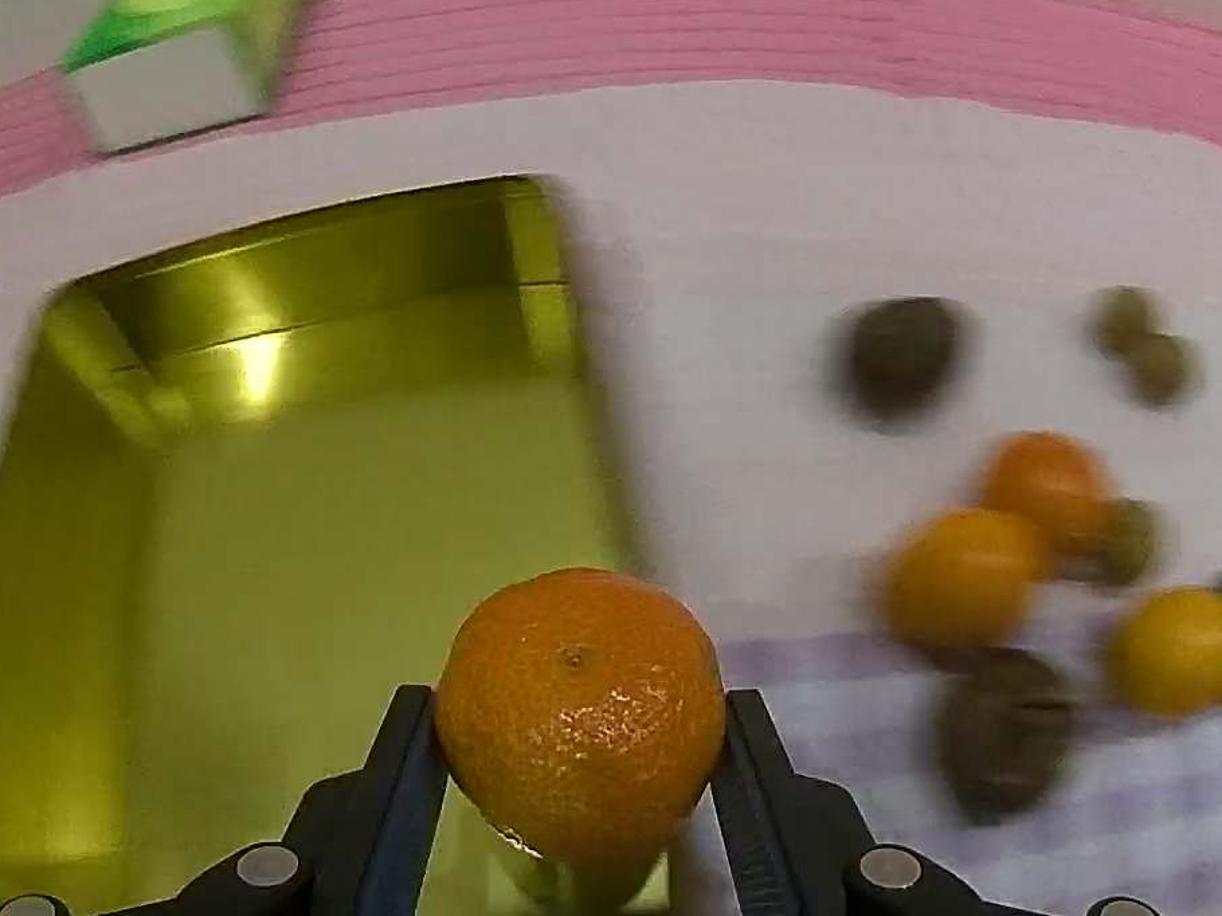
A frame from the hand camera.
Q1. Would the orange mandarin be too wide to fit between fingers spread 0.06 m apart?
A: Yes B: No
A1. B

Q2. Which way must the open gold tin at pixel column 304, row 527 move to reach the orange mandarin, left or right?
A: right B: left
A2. A

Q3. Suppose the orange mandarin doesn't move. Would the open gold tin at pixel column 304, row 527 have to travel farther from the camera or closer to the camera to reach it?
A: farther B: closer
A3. B

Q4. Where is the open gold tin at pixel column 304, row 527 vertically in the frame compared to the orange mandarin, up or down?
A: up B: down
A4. A

